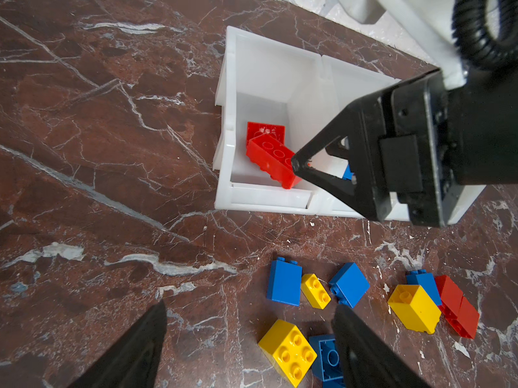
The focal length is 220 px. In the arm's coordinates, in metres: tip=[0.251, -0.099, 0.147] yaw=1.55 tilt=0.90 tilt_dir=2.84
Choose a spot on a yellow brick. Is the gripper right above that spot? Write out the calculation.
Yellow brick: at (283, 344)
Spot straight below the gripper: (203, 300)
Gap right in the picture ≈ 0.067 m
Gap up in the picture ≈ -0.033 m
Picture right, in the arm's axes = (cos(yaw), sin(yaw)) = (cos(1.55), sin(1.55)) = (0.021, 1.000)
Picture up, in the arm's axes = (-sin(yaw), cos(yaw)) = (-1.000, 0.021)
Move = gap right · picture right + gap up · picture up = 0.067 · (0.021, 1.000) + (-0.033) · (-1.000, 0.021) = (0.034, 0.066) m
Goal = tip + move = (0.251, -0.099) + (0.034, 0.066) = (0.285, -0.033) m
Distance to move = √(0.034² + 0.066²) = 0.074 m
Lined up (within 0.02 m)? 0.074 ≥ 0.02, so no
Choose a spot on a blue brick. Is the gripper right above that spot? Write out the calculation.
Blue brick: at (419, 278)
Spot straight below the gripper: (203, 300)
Gap right in the picture ≈ 0.282 m
Gap up in the picture ≈ 0.021 m
Picture right, in the arm's axes = (cos(yaw), sin(yaw)) = (cos(1.55), sin(1.55)) = (0.021, 1.000)
Picture up, in the arm's axes = (-sin(yaw), cos(yaw)) = (-1.000, 0.021)
Move = gap right · picture right + gap up · picture up = 0.282 · (0.021, 1.000) + 0.021 · (-1.000, 0.021) = (-0.015, 0.282) m
Goal = tip + move = (0.251, -0.099) + (-0.015, 0.282) = (0.236, 0.183) m
Distance to move = √((-0.015)² + 0.282²) = 0.282 m
Lined up (within 0.02 m)? 0.282 ≥ 0.02, so no
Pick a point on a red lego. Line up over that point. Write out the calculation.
Red lego: at (268, 154)
Spot straight below the gripper: (203, 300)
Gap right in the picture ≈ 0.055 m
Gap up in the picture ≈ 0.140 m
Picture right, in the arm's axes = (cos(yaw), sin(yaw)) = (cos(1.55), sin(1.55)) = (0.021, 1.000)
Picture up, in the arm's axes = (-sin(yaw), cos(yaw)) = (-1.000, 0.021)
Move = gap right · picture right + gap up · picture up = 0.055 · (0.021, 1.000) + 0.140 · (-1.000, 0.021) = (-0.139, 0.058) m
Goal = tip + move = (0.251, -0.099) + (-0.139, 0.058) = (0.112, -0.041) m
Distance to move = √((-0.139)² + 0.058²) = 0.151 m
Lined up before moving (within 0.02 m)? 0.151 ≥ 0.02, so no
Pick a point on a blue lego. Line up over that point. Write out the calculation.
Blue lego: at (286, 272)
Spot straight below the gripper: (203, 300)
Gap right in the picture ≈ 0.084 m
Gap up in the picture ≈ 0.025 m
Picture right, in the arm's axes = (cos(yaw), sin(yaw)) = (cos(1.55), sin(1.55)) = (0.021, 1.000)
Picture up, in the arm's axes = (-sin(yaw), cos(yaw)) = (-1.000, 0.021)
Move = gap right · picture right + gap up · picture up = 0.084 · (0.021, 1.000) + 0.025 · (-1.000, 0.021) = (-0.023, 0.085) m
Goal = tip + move = (0.251, -0.099) + (-0.023, 0.085) = (0.228, -0.014) m
Distance to move = √((-0.023)² + 0.085²) = 0.088 m
Lined up before moving (within 0.02 m)? 0.088 ≥ 0.02, so no
